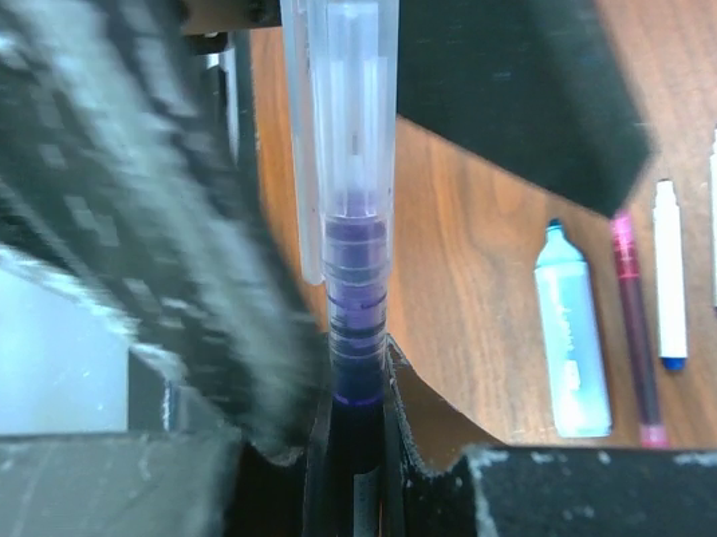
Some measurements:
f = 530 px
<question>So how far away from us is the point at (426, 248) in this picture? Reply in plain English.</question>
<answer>It's 301 mm away.</answer>
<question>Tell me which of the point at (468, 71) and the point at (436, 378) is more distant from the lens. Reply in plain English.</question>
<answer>The point at (436, 378) is more distant.</answer>
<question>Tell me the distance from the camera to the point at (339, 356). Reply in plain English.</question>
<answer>Around 91 mm.</answer>
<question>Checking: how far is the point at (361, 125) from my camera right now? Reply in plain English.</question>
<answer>About 72 mm from the camera.</answer>
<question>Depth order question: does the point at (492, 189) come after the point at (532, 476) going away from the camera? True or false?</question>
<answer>True</answer>
